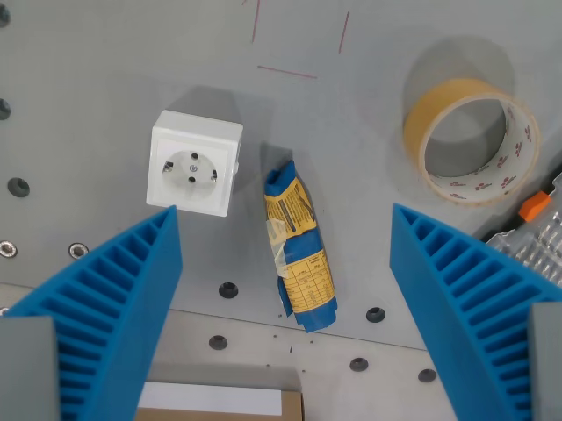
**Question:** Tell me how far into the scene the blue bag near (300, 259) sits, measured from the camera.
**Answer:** 443 mm.

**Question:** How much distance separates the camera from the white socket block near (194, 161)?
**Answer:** 398 mm.

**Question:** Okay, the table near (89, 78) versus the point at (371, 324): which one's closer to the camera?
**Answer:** The table near (89, 78).

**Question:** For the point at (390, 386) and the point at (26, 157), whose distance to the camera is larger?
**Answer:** The point at (390, 386).

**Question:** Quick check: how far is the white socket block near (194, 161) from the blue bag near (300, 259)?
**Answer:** 120 mm.

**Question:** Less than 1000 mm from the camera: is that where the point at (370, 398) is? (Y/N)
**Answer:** Y.

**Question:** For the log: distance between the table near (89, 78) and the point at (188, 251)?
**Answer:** 163 mm.

